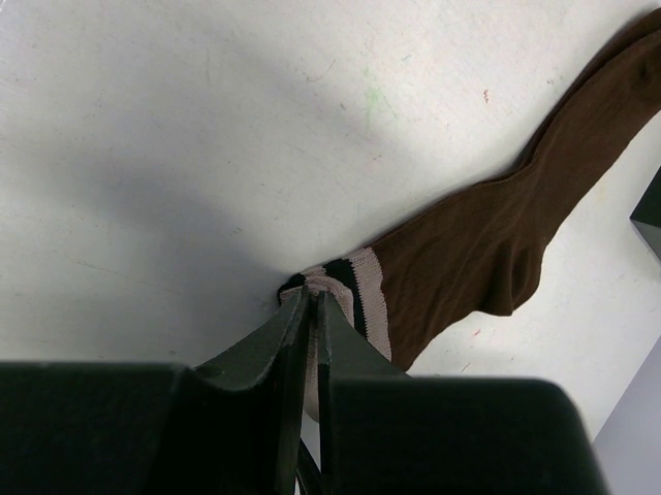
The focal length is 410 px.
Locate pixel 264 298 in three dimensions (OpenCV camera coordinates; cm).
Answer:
(-2.4, 1.8, 15.3)

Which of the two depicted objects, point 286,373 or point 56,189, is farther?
point 56,189

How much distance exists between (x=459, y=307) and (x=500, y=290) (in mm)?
28

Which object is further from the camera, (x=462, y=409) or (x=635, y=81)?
(x=635, y=81)

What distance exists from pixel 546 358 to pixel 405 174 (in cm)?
27.2

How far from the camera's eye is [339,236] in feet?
0.530

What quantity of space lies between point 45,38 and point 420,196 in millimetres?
139

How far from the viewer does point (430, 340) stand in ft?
0.712

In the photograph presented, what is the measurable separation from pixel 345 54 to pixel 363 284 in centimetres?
8.7

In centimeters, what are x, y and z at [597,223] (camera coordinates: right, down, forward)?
(20.0, -2.0, 29.8)

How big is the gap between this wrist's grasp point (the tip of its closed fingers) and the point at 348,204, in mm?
39

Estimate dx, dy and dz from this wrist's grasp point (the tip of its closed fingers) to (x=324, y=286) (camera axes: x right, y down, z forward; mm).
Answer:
(4, -4, 9)

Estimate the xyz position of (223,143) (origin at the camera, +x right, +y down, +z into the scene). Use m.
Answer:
(-0.032, -0.032, 0.121)

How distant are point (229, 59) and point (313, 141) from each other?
0.038 m

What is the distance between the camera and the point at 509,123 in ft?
0.636

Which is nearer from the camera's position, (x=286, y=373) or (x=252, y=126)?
(x=286, y=373)

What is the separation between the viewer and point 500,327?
27.4 centimetres

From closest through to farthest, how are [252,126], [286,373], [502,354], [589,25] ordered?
[286,373], [252,126], [589,25], [502,354]

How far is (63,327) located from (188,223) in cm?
4.6

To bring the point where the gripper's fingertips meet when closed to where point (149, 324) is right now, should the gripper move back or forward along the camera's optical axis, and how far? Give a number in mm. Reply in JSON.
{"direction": "back", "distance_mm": 18}

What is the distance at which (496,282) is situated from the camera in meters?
0.227

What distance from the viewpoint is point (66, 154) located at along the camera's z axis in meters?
0.100

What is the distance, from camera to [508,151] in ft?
0.662

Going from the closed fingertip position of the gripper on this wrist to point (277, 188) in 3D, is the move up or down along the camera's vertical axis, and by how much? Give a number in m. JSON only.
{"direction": "up", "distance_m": 0.039}

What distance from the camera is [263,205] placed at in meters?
0.137

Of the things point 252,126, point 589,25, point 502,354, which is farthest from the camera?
point 502,354

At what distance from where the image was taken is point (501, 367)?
30.2cm
